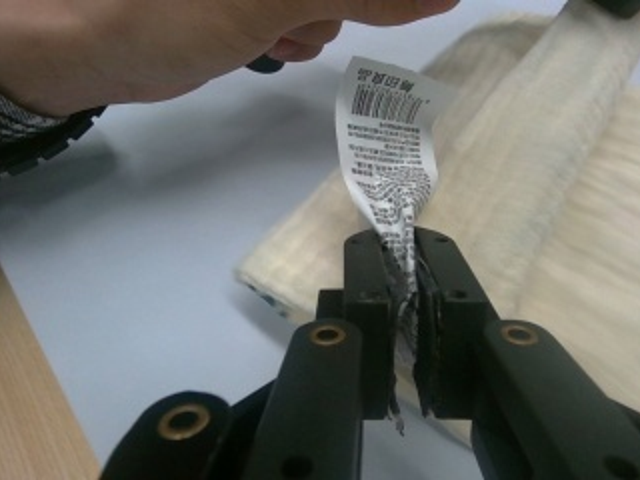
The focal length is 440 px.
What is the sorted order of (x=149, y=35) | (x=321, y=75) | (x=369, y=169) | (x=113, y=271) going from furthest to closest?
(x=321, y=75)
(x=113, y=271)
(x=149, y=35)
(x=369, y=169)

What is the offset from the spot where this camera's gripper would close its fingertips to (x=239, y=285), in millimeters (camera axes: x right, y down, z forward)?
(-48, 10, 53)

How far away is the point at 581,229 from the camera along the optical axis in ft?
0.475

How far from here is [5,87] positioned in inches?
6.43

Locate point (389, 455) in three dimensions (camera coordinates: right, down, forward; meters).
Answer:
(0.020, 0.062, 0.124)

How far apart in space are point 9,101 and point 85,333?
89mm

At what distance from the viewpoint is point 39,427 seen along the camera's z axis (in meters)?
0.171

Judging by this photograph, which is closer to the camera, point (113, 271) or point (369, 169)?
point (369, 169)

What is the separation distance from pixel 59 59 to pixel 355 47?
14.4cm

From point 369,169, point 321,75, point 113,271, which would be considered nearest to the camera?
point 369,169

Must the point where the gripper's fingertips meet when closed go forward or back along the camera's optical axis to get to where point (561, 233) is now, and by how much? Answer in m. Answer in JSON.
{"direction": "forward", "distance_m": 0.035}

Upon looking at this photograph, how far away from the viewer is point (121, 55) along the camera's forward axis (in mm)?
151

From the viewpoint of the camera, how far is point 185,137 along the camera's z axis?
224 mm

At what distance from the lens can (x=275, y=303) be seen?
0.500ft

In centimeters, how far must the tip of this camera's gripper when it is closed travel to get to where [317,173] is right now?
8.8

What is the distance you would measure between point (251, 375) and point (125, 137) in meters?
0.157

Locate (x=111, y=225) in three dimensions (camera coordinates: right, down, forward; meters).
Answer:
(-0.092, -0.007, 0.200)

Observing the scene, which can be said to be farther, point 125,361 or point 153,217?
point 153,217

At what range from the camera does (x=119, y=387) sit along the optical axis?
0.152m

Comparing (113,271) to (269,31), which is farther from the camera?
(113,271)

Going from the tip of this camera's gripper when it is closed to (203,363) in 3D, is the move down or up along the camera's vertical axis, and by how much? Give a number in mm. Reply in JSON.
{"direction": "down", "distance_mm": 35}

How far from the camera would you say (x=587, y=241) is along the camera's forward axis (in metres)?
0.142

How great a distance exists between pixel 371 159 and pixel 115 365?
0.114 metres

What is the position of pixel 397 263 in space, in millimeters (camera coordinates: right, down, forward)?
(17, 5, 95)

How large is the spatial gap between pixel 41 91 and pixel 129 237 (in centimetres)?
6.2

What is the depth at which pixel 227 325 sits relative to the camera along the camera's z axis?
0.155 m

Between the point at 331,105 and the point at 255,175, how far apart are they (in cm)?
5.4
